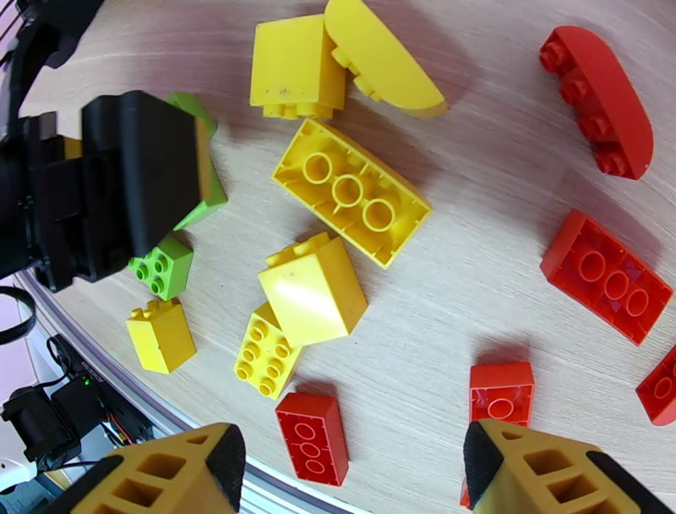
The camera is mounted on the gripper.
(1) Looking at this photo, what's the depth of the spot at pixel (570, 303)?
A) 145 mm
B) 85 mm
C) 246 mm
D) 418 mm
Solution: A
(2) Give the depth of the spot at pixel (360, 484) relative to the camera.
A) 112 mm
B) 28 mm
C) 223 mm
D) 56 mm
Solution: C
(3) Please report the distance between the lens and the spot at pixel (153, 228).
A) 526 mm
B) 112 mm
C) 315 mm
D) 188 mm
Solution: B
(4) How much distance lies between the spot at pixel (493, 451) and the spot at pixel (311, 425), point to point?
A) 238 mm
B) 80 mm
C) 138 mm
Solution: C
(5) Report the point-to-point distance between the spot at pixel (292, 254) and the spot at pixel (570, 303).
A) 594 mm
B) 133 mm
C) 281 mm
D) 63 mm
Solution: B
